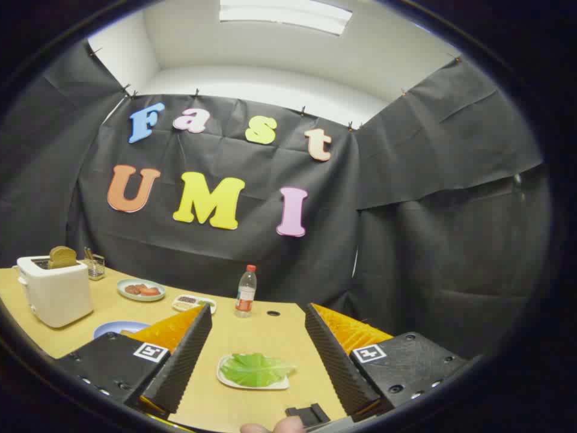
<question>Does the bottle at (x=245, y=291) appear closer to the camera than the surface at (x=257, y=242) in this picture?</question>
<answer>yep</answer>
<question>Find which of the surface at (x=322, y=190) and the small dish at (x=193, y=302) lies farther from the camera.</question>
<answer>the surface at (x=322, y=190)</answer>
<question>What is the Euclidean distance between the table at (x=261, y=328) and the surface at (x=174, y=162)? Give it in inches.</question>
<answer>41.5 in</answer>
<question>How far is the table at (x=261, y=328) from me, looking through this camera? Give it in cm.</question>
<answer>54.0 cm</answer>
